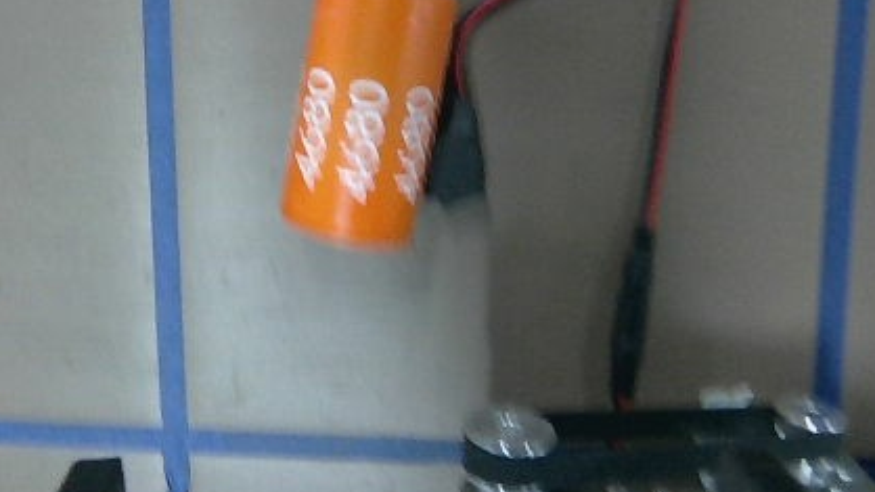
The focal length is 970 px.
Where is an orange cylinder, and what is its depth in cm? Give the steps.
Position in the image: (377, 57)
Opposite edges: (299, 101), (435, 126)
Apparent size = sqrt((435 - 299)**2 + (126 - 101)**2) = 138 px
Actual size ~ 4.6 cm
Depth = focal length * actual size / apparent size = 970 * 4.6 / 138 = 32.3 cm
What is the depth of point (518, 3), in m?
0.337
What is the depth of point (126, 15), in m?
0.348
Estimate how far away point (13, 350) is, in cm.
37.1
